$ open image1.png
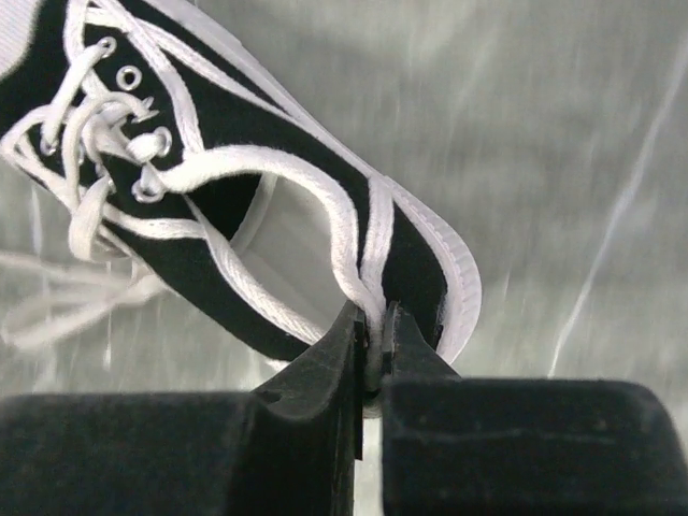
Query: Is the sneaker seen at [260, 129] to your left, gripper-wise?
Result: Yep.
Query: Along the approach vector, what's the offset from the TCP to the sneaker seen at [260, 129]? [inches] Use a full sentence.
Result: Along where the gripper points, the separation between its tips and the sneaker seen at [260, 129] is 1.6 in.
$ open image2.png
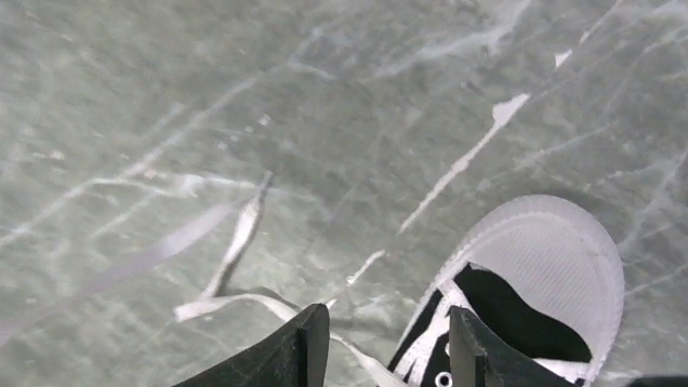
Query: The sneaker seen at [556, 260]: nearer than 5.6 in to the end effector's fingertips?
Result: Yep.
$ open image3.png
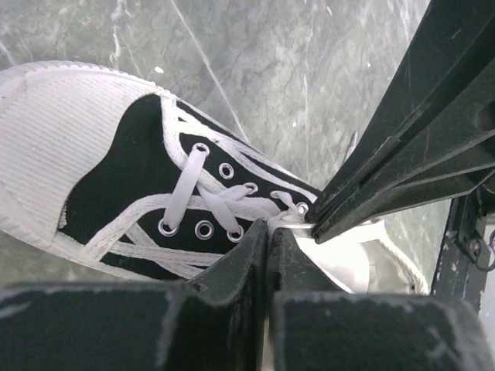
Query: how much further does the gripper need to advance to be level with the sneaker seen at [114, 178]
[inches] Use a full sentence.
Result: The gripper's remaining advance to be level with the sneaker seen at [114, 178] is 0.4 in.
